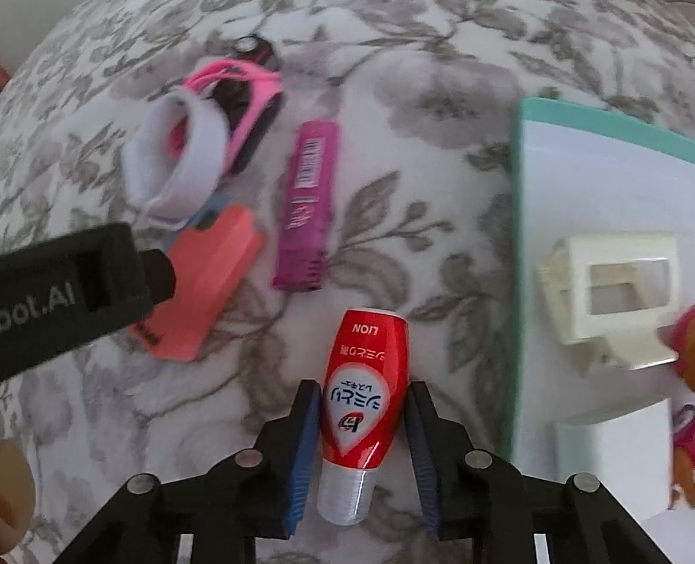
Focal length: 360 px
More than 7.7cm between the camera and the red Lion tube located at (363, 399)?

yep

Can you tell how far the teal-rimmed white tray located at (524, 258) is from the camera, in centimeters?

10.4cm.

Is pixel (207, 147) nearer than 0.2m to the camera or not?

yep

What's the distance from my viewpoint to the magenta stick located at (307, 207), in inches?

About 5.6in from the camera.

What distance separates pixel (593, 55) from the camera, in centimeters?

15.5cm, roughly.

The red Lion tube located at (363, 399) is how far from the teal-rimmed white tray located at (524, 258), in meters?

It comes to 0.067m.

